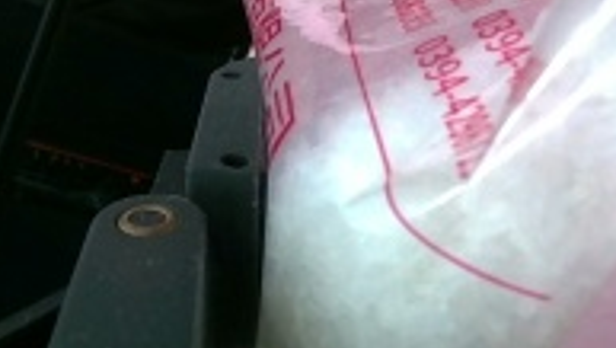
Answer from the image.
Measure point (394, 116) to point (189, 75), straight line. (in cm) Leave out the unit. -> 176.3
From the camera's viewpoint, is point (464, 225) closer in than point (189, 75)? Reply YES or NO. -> YES
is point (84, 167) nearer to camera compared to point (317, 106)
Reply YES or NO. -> NO
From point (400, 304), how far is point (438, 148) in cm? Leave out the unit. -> 1.6
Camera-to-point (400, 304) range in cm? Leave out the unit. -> 6.9
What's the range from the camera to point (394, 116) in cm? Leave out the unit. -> 7.8
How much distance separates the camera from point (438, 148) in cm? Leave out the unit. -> 7.2
